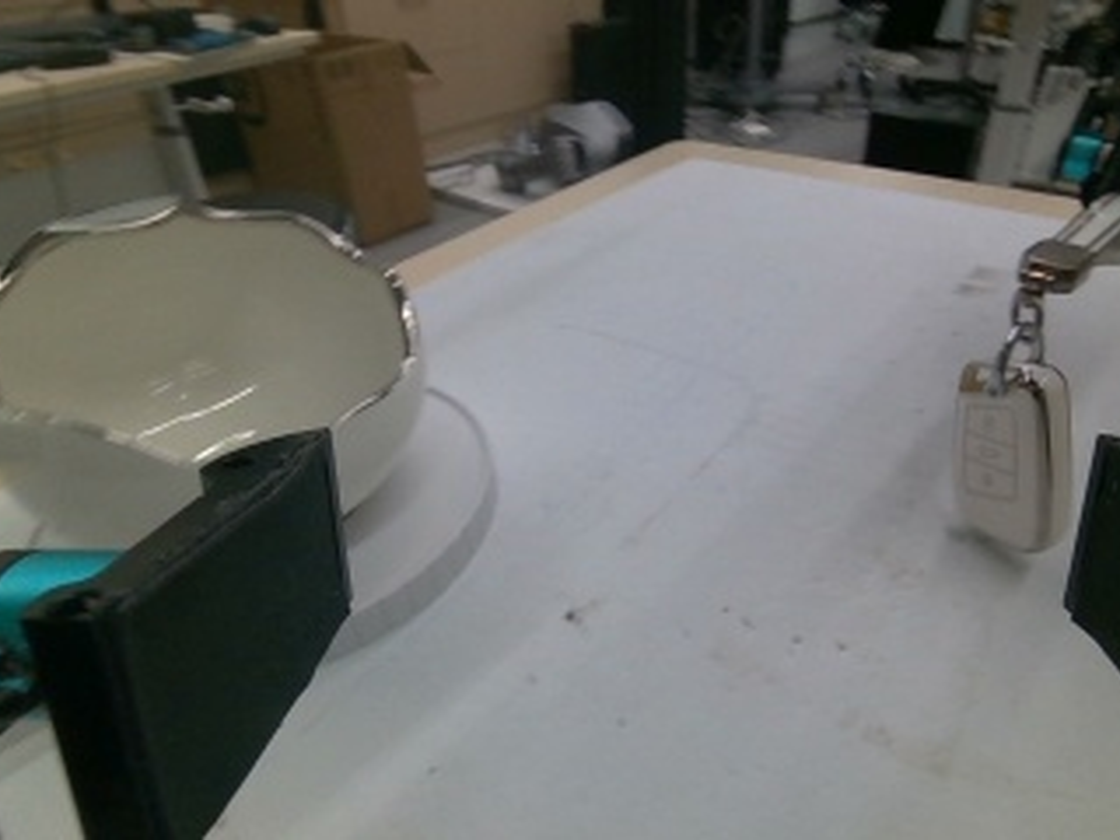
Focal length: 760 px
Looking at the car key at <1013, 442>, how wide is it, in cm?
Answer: Somewhere near 3.6 cm.
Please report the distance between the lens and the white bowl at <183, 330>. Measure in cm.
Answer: I'd say 28.2 cm.
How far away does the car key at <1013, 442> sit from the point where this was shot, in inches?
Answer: The depth is 9.8 in.
